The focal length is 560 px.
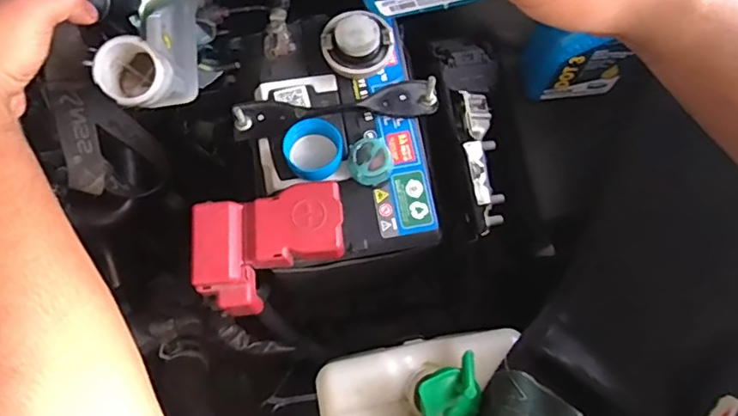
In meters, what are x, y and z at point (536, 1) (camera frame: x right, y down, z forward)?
(0.077, -0.095, 0.257)

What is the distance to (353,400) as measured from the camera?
0.39 metres

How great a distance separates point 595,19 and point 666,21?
1.22 inches

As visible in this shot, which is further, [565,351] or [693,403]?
[565,351]

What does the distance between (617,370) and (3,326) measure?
1.149ft

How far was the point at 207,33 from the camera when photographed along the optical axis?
0.59 metres

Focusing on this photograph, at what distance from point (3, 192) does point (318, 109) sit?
21.1 cm

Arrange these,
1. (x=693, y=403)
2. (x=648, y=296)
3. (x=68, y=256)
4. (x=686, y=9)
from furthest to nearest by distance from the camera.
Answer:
(x=648, y=296) > (x=693, y=403) > (x=68, y=256) > (x=686, y=9)

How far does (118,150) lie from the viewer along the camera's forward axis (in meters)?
0.49

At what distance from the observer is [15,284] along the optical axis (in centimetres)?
25.1

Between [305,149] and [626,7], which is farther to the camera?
[305,149]

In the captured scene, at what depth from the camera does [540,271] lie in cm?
56.4

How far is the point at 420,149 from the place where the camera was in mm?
413

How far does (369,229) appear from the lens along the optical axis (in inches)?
15.46

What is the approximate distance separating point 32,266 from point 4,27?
0.17m

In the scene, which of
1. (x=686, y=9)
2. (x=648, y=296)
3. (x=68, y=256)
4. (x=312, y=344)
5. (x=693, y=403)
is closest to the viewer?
(x=686, y=9)

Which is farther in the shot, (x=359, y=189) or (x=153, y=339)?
(x=153, y=339)

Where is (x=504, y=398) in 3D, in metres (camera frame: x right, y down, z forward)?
(0.085, 0.120, 0.353)

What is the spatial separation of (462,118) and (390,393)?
0.720 ft

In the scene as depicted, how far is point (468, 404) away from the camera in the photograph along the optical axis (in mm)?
365

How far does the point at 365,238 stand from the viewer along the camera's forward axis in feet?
1.28

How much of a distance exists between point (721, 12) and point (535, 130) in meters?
0.23

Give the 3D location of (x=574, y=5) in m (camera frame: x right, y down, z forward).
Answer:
(0.093, -0.092, 0.254)
